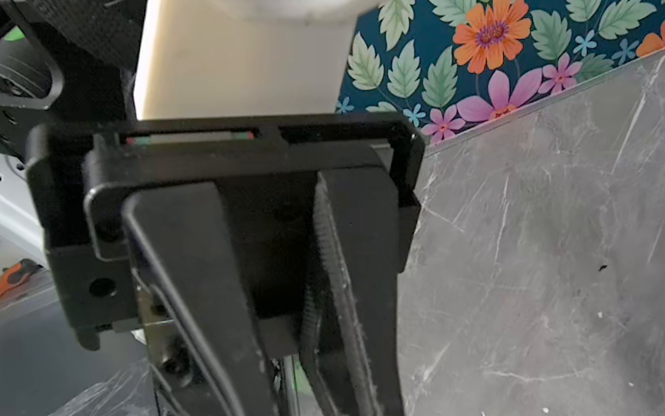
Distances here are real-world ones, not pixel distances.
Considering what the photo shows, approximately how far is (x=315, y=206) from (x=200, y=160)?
2.8 centimetres

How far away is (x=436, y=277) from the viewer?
22.01 inches

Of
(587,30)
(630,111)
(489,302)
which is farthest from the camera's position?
(587,30)

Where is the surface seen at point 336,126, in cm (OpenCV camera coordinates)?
(0.2, -2.0, 15.0)

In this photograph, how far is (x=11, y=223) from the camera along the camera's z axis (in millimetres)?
387

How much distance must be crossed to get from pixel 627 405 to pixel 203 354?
418 millimetres

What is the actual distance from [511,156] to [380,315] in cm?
57.2

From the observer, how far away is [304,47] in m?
0.127

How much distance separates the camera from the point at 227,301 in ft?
0.357

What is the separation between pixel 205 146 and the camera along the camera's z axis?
0.432 feet

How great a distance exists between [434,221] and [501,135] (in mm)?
150

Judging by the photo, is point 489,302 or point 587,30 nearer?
point 489,302

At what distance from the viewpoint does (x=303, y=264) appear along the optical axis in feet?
0.487

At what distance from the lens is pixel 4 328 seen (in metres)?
0.764

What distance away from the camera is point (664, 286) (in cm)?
45.7

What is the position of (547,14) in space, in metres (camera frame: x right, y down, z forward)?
(0.284, -0.231, 0.703)

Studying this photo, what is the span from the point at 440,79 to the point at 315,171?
2.098 feet

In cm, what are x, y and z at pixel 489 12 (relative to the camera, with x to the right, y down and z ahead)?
(20.3, -22.8, 69.2)

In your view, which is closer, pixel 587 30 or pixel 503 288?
pixel 503 288

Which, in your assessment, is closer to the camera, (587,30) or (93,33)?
(93,33)

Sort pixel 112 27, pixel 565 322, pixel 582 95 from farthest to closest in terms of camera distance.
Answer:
pixel 582 95
pixel 565 322
pixel 112 27

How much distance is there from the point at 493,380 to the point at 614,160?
28.8 centimetres

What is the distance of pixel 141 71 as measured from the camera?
0.131m
